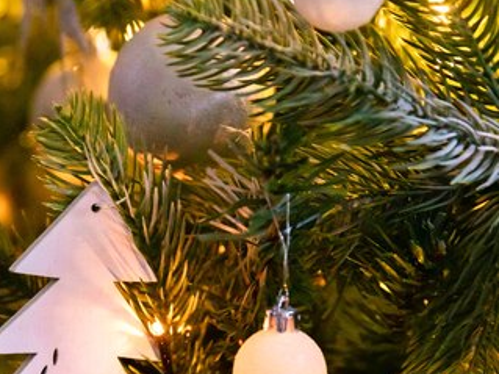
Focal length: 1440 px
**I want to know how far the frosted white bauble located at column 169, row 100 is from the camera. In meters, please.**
Around 0.521 m.

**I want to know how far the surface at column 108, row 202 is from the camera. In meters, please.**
Around 0.487 m.

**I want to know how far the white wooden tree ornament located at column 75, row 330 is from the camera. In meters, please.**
Around 0.498 m.

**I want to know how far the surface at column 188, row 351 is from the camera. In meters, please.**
Around 0.508 m.

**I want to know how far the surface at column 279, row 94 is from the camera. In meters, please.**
Around 0.436 m.

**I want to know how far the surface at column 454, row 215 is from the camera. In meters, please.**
Around 0.501 m.

